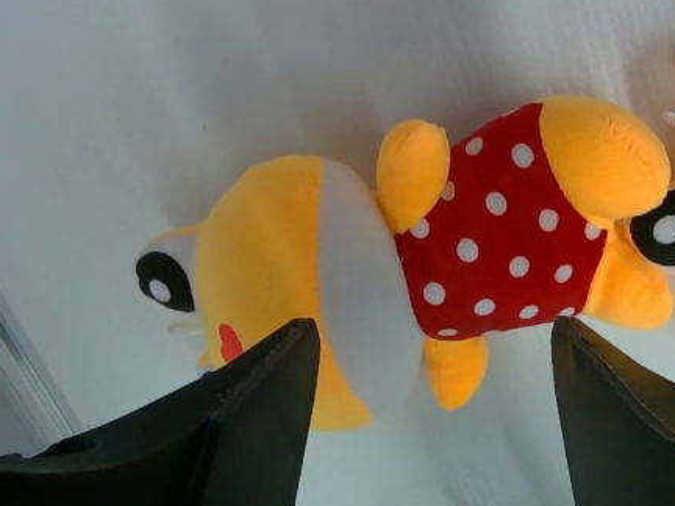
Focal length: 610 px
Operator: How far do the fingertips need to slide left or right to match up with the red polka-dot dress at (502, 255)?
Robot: My estimate is 1.0in right.
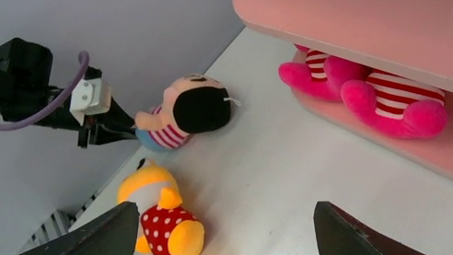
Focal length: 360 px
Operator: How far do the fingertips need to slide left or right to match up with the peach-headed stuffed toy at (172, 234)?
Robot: My estimate is 3.0in left.
